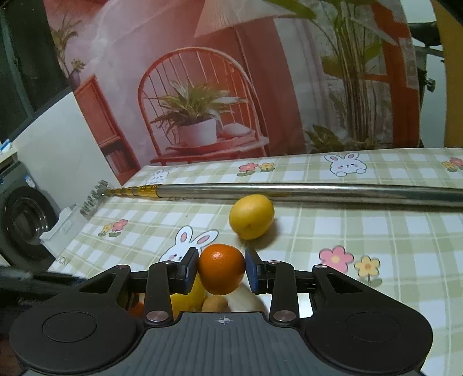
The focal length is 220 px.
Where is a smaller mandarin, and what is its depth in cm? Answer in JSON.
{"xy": [221, 272], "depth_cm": 12.6}
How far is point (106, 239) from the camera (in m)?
0.405
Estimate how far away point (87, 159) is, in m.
1.196
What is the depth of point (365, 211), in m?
0.245
